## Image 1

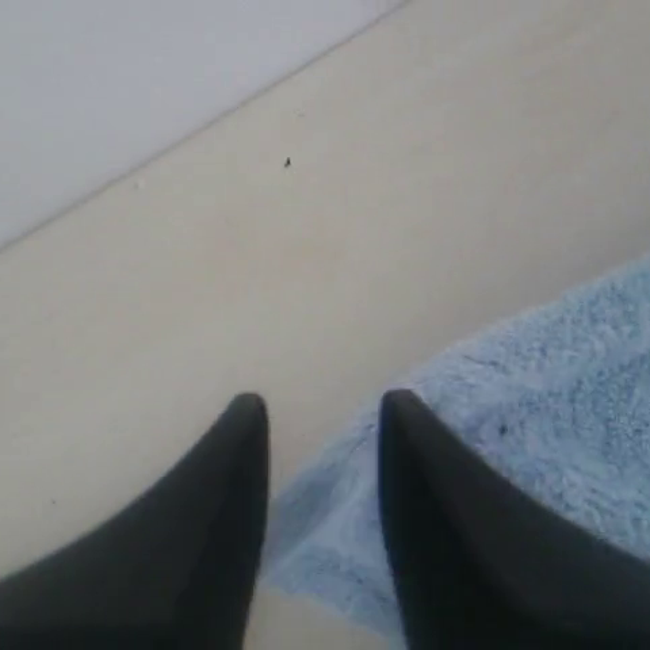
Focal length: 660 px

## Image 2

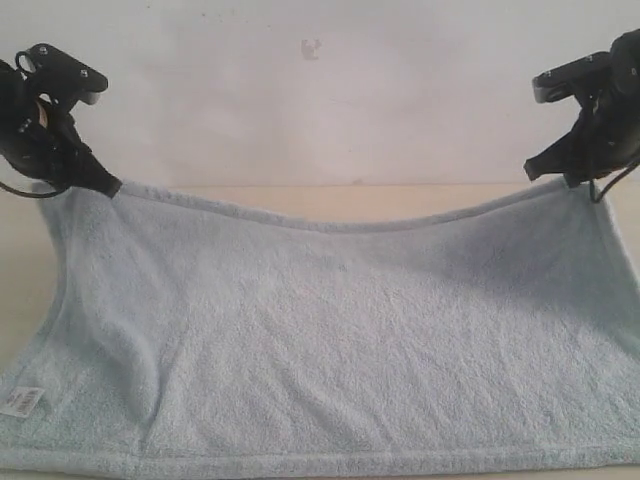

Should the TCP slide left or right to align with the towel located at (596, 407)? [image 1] Right.
